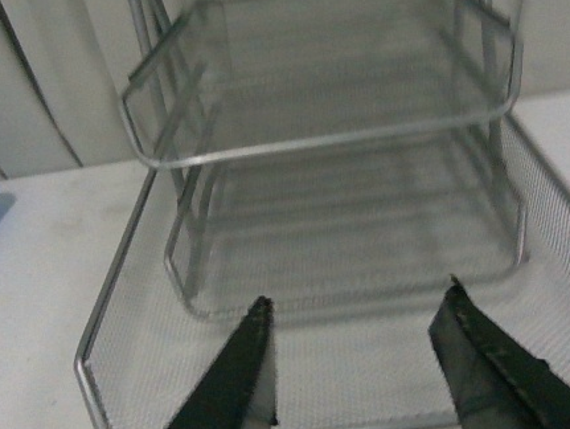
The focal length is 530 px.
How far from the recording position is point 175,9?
56.6 cm

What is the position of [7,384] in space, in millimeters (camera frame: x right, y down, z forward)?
(-216, 132, 417)

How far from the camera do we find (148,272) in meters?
0.33

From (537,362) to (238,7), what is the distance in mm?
564

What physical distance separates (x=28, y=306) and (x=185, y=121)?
0.22m

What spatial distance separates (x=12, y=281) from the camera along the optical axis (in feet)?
1.72

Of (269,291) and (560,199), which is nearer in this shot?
(560,199)

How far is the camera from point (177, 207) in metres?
0.41

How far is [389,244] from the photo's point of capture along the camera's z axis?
47.4cm

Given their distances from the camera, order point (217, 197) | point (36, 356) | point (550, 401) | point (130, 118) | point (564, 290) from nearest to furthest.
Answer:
point (550, 401) < point (564, 290) < point (130, 118) < point (36, 356) < point (217, 197)

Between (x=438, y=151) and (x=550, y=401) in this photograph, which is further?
(x=438, y=151)

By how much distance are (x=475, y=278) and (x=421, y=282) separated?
4.3 centimetres

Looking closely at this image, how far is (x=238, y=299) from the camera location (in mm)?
447

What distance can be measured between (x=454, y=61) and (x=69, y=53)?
1.394ft

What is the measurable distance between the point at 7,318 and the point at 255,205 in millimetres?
254

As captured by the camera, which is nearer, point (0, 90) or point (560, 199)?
point (560, 199)

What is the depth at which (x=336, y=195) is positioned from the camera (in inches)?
21.59

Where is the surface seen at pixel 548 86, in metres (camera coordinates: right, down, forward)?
(0.328, -0.159, 0.641)

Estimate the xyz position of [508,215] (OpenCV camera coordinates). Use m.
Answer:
(0.164, 0.000, 0.383)

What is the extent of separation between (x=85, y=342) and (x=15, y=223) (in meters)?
0.41

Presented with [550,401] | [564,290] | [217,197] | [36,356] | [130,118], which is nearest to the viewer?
[550,401]

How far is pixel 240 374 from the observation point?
78 mm

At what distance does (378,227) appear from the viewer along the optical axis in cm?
49.6
